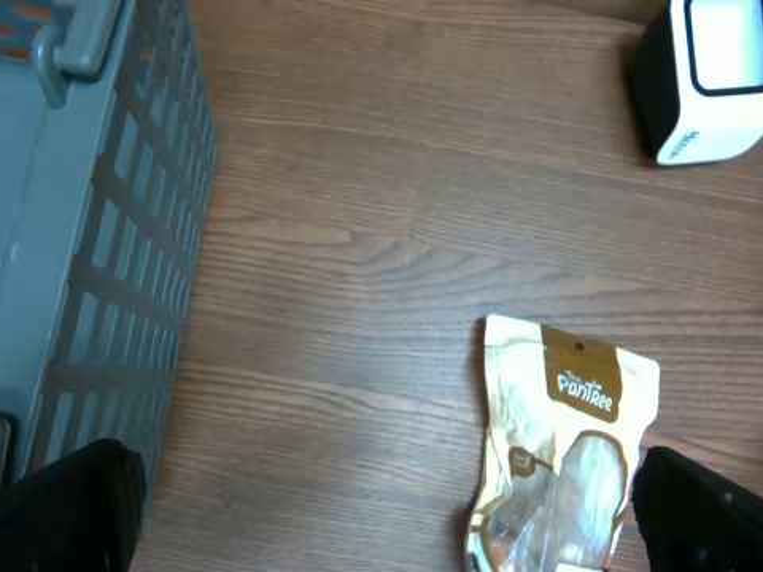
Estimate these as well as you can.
If the bag at (565, 461) were pushed a little toward the right edge of the frame, would it get farther from the centre? Answer: yes
The scanner at (708, 72) would vanish from the frame earliest under a pan in which direction, left or right? Answer: left
